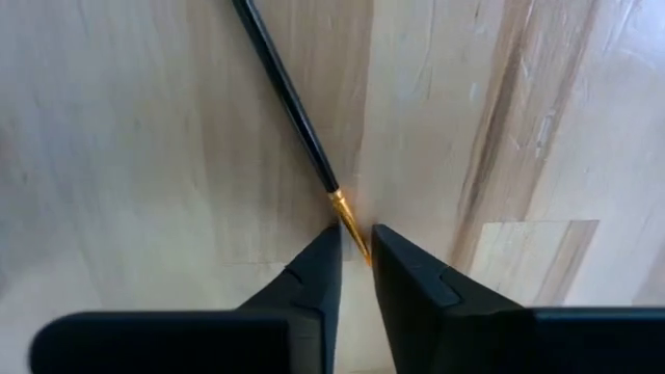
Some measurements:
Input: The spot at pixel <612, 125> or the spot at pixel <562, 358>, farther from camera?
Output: The spot at pixel <612, 125>
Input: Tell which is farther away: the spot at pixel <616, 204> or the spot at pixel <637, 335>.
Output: The spot at pixel <616, 204>
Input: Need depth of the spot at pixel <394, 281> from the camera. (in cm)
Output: About 8.6 centimetres
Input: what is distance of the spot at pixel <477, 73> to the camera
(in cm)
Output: About 8.3 centimetres
